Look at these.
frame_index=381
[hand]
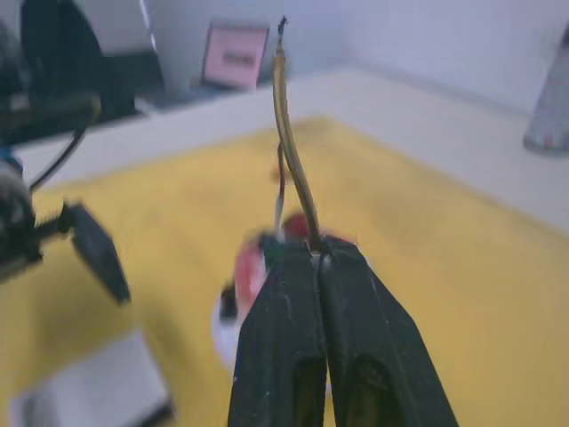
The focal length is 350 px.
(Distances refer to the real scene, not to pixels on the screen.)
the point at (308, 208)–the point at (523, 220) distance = 351mm
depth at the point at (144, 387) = 213mm
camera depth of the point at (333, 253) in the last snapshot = 83mm
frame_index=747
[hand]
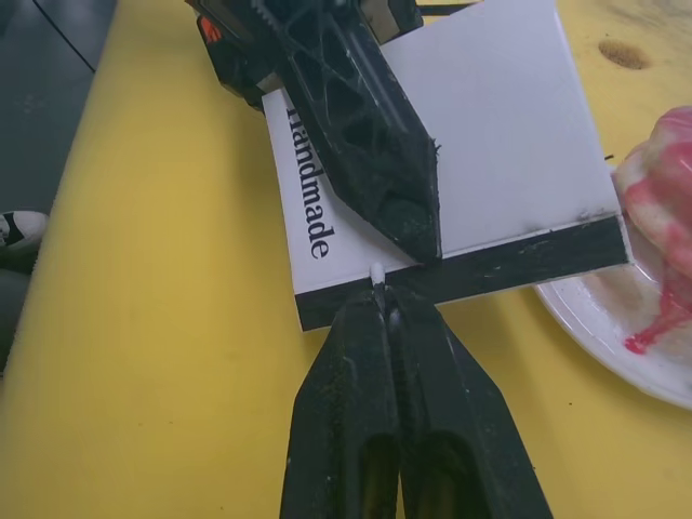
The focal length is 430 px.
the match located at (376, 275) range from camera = 108mm
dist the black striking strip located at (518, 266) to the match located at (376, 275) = 34mm
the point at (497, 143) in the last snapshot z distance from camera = 107mm
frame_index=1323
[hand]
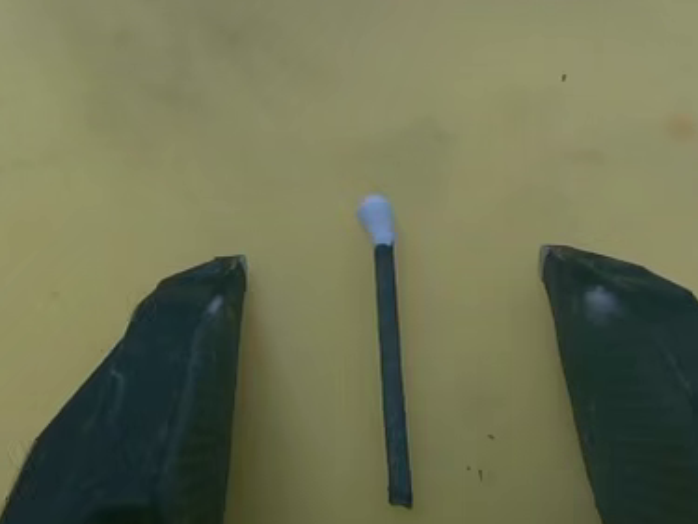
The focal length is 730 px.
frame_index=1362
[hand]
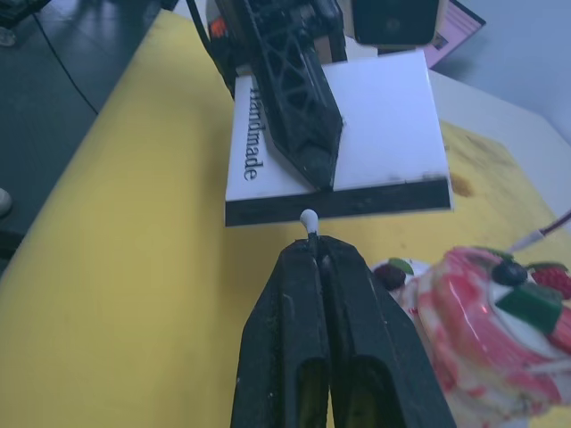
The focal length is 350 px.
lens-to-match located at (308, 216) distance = 117mm
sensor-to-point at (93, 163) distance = 214mm
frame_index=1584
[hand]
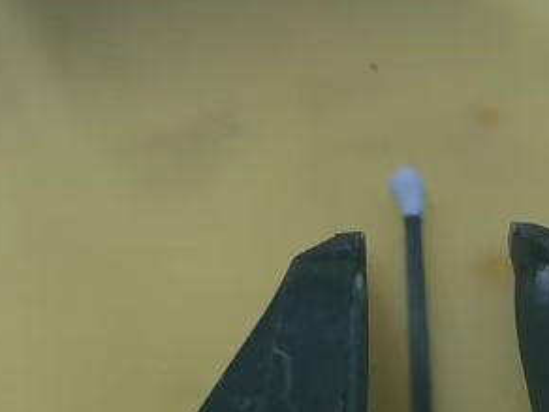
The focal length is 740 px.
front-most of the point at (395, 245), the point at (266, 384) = the point at (266, 384)
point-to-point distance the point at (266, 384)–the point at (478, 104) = 76mm
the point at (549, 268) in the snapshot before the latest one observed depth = 170mm
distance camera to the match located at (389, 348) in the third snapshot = 96mm
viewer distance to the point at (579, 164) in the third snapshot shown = 120mm
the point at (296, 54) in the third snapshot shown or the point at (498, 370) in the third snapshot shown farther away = the point at (296, 54) in the third snapshot shown
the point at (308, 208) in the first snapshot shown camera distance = 102mm
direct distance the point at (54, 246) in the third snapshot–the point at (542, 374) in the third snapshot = 73mm
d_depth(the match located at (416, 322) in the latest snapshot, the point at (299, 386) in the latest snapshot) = 31mm
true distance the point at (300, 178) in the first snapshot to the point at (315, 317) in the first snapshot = 45mm
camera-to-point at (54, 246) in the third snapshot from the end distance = 109mm
